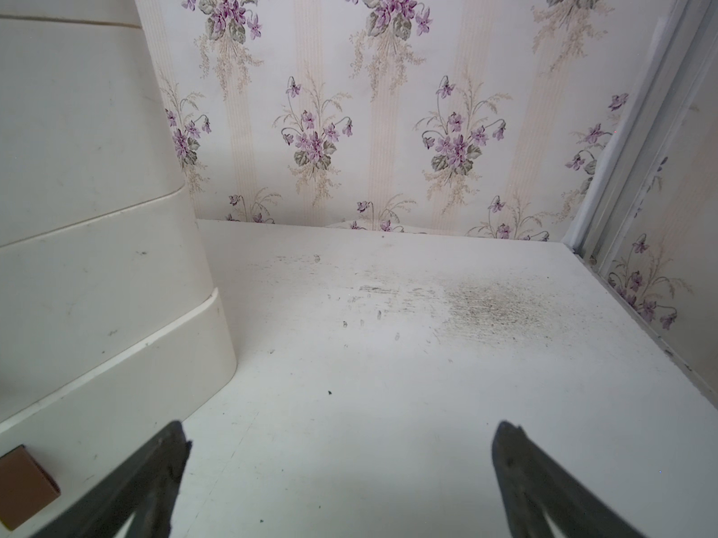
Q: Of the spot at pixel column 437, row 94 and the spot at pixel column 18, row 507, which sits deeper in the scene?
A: the spot at pixel column 437, row 94
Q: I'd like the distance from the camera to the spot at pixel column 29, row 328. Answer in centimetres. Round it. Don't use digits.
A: thirteen centimetres
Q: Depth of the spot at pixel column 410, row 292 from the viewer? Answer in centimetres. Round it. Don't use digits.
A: thirty-six centimetres
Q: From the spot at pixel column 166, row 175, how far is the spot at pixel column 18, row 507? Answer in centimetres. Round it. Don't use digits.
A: eighteen centimetres
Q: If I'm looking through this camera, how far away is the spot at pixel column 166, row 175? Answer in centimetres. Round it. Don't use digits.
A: seventeen centimetres
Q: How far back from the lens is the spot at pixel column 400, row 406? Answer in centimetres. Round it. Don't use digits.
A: twenty-four centimetres
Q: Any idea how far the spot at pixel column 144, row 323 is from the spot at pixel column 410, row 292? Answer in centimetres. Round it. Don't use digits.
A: twenty-seven centimetres
